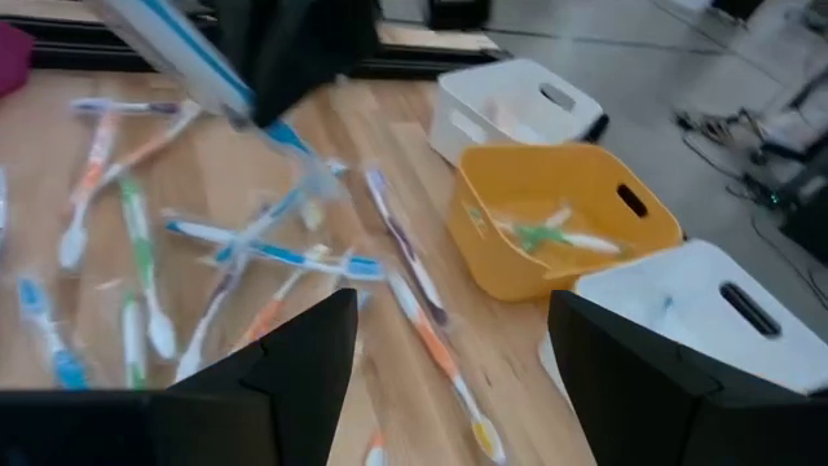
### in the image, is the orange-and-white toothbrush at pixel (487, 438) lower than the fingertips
yes

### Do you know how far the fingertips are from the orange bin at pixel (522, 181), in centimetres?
37.4 cm

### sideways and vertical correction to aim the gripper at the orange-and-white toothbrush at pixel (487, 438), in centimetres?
right 3.9 cm and down 17.6 cm

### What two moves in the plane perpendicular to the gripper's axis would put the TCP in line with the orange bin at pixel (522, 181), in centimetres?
right 10.7 cm and down 5.1 cm

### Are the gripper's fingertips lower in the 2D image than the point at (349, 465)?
no

